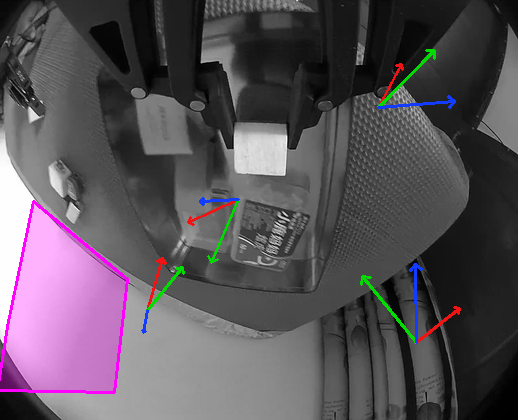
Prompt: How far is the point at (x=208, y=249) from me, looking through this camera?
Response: about 216 millimetres

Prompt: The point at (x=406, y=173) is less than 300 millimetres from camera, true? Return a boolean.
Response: true

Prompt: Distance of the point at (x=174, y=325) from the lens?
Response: about 399 millimetres

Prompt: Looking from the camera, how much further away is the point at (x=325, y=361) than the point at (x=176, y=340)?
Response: about 96 millimetres

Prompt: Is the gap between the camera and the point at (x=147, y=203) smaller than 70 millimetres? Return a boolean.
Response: false

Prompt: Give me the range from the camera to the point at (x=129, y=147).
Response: about 143 millimetres

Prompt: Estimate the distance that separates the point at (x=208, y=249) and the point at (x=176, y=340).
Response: about 366 millimetres

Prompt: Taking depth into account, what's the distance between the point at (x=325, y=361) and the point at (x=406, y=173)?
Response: about 646 millimetres

